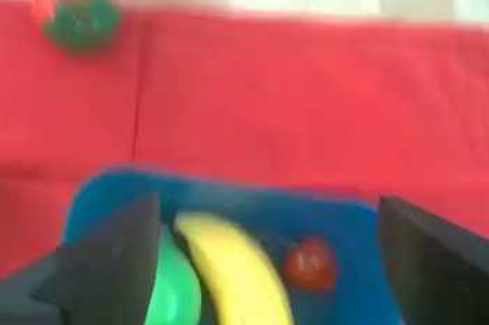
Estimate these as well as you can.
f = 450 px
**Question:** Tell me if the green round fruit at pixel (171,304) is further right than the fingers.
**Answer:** no

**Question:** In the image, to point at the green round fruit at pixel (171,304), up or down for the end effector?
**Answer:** down

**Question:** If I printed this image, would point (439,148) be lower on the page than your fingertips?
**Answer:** no

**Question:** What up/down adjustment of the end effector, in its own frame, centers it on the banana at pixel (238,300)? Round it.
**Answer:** down: 7 centimeters

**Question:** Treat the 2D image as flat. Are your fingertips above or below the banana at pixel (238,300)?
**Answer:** above

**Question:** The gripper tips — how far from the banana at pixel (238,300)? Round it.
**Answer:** 9 centimeters

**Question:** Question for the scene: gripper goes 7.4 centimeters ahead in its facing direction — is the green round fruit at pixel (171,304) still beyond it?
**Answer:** no

